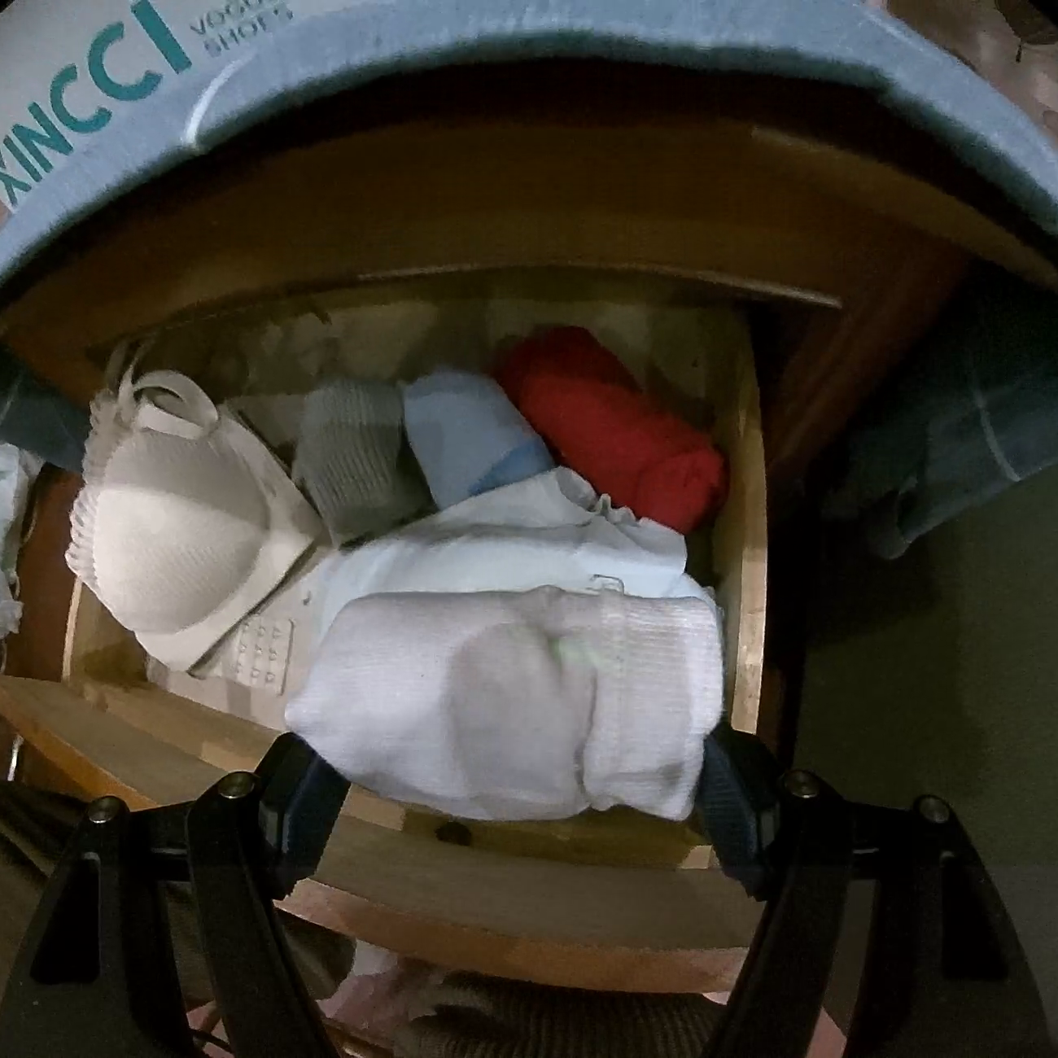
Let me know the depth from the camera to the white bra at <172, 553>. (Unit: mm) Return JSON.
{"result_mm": 225}
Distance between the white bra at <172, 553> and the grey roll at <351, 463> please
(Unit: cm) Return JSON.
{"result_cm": 11.4}
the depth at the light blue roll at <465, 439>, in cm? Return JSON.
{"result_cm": 23.3}
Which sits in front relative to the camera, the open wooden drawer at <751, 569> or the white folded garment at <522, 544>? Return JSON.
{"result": "open wooden drawer"}
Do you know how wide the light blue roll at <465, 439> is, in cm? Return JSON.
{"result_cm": 5.5}
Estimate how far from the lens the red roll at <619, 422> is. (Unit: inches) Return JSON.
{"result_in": 8.2}
